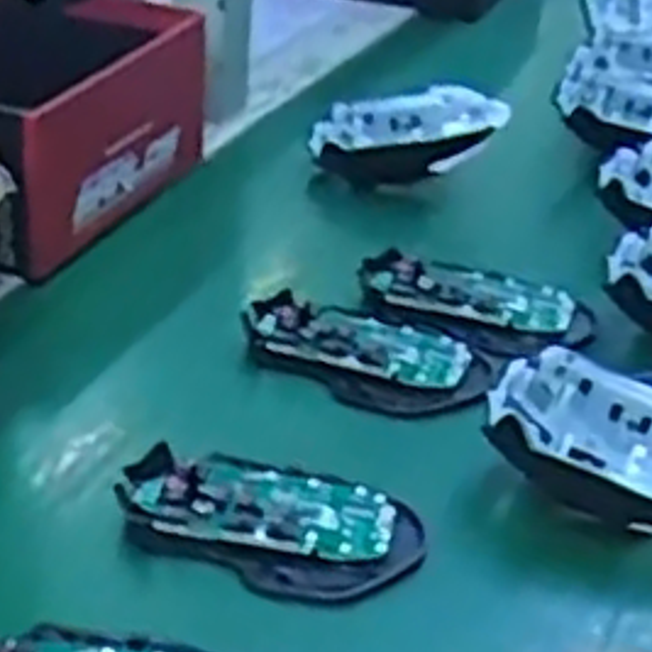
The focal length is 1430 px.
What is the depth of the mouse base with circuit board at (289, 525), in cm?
55.9
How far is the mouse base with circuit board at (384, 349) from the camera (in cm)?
67.1
